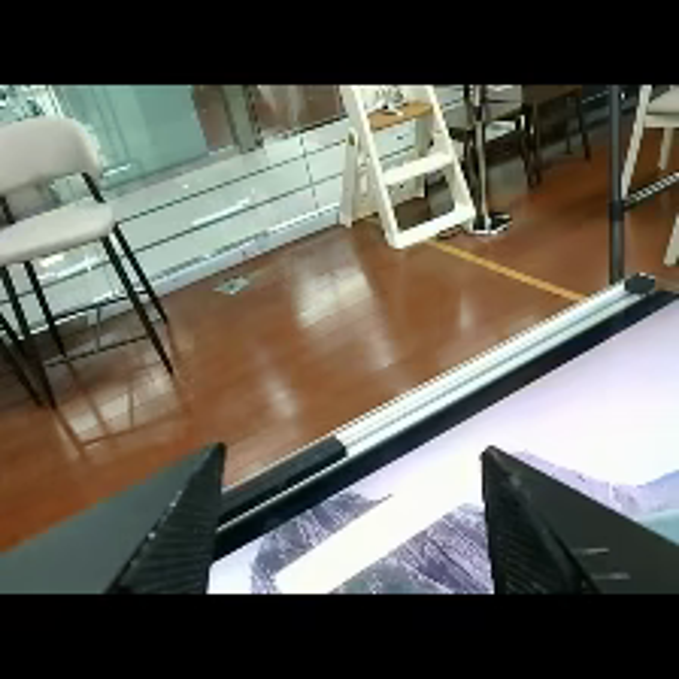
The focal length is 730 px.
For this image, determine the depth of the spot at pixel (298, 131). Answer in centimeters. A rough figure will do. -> About 377 cm from the camera.
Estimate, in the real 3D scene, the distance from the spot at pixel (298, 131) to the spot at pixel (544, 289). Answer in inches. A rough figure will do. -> About 66 in, straight-line.
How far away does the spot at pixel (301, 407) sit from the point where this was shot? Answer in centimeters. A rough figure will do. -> Roughly 244 cm from the viewpoint.
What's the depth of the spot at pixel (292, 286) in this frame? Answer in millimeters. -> Roughly 3278 mm.
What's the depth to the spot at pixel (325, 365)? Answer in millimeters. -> Somewhere near 2640 mm.
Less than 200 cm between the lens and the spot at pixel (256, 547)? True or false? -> True.
